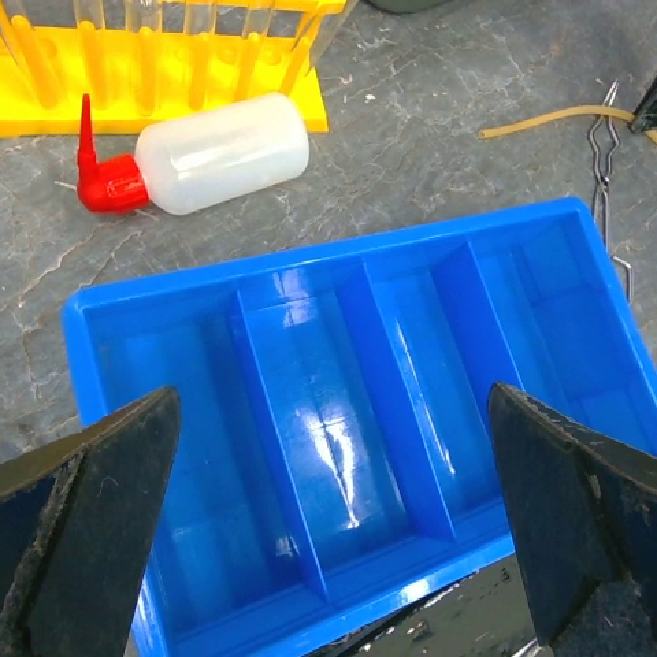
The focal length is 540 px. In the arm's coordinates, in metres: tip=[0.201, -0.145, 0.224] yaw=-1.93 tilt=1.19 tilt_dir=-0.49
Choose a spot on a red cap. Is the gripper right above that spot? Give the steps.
Red cap: at (110, 185)
Where the gripper would land: (238, 450)
Gap right in the picture ≈ -0.089 m
Gap up in the picture ≈ 0.152 m
Picture right, in the arm's axes = (cos(yaw), sin(yaw)) = (cos(-1.93), sin(-1.93)) = (-0.352, -0.936)
Picture up, in the arm's axes = (-sin(yaw), cos(yaw)) = (0.936, -0.352)
Move = gap right × picture right + gap up × picture up = -0.089 × (-0.352, -0.936) + 0.152 × (0.936, -0.352) = (0.174, 0.030) m
Target = tip + move = (0.201, -0.145) + (0.174, 0.030) = (0.375, -0.115) m
Distance to move = √(0.174² + 0.030²) = 0.177 m
Lined up (within 0.02 m)? 0.177 ≥ 0.02, so no
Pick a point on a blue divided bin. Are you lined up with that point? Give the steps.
Blue divided bin: at (333, 493)
Where the gripper would land: (238, 450)
Gap right in the picture ≈ 0.065 m
Gap up in the picture ≈ -0.027 m
Picture right, in the arm's axes = (cos(yaw), sin(yaw)) = (cos(-1.93), sin(-1.93)) = (-0.352, -0.936)
Picture up, in the arm's axes = (-sin(yaw), cos(yaw)) = (0.936, -0.352)
Move = gap right × picture right + gap up × picture up = 0.065 × (-0.352, -0.936) + (-0.027) × (0.936, -0.352) = (-0.048, -0.051) m
Target = tip + move = (0.201, -0.145) + (-0.048, -0.051) = (0.153, -0.196) m
Distance to move = √((-0.048)² + (-0.051)²) = 0.070 m
Lined up (within 0.02 m)? 0.070 ≥ 0.02, so no
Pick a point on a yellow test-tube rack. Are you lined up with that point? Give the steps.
Yellow test-tube rack: at (147, 74)
Where the gripper would land: (238, 450)
Gap right in the picture ≈ -0.076 m
Gap up in the picture ≈ 0.233 m
Picture right, in the arm's axes = (cos(yaw), sin(yaw)) = (cos(-1.93), sin(-1.93)) = (-0.352, -0.936)
Picture up, in the arm's axes = (-sin(yaw), cos(yaw)) = (0.936, -0.352)
Move = gap right × picture right + gap up × picture up = -0.076 × (-0.352, -0.936) + 0.233 × (0.936, -0.352) = (0.245, -0.011) m
Target = tip + move = (0.201, -0.145) + (0.245, -0.011) = (0.446, -0.156) m
Distance to move = √(0.245² + (-0.011)²) = 0.245 m
Lined up (within 0.02 m)? 0.245 ≥ 0.02, so no
